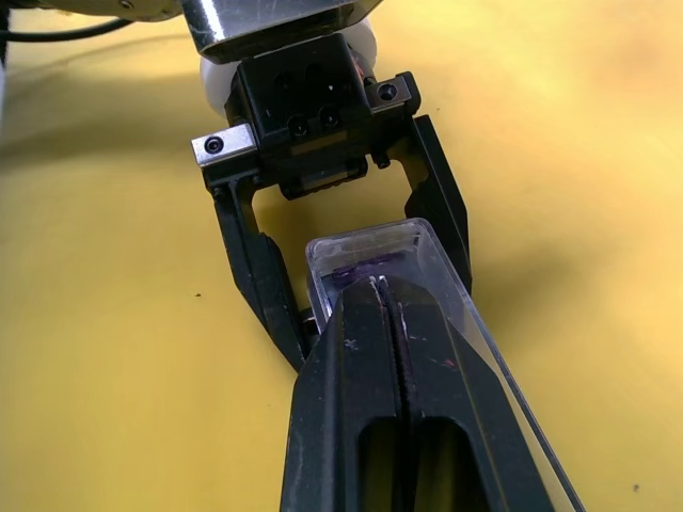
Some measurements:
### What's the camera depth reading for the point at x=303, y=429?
59 millimetres

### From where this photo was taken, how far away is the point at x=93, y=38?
256 millimetres

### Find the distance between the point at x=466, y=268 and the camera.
134 millimetres

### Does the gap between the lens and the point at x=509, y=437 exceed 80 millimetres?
no

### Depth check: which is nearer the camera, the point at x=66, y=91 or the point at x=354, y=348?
the point at x=354, y=348

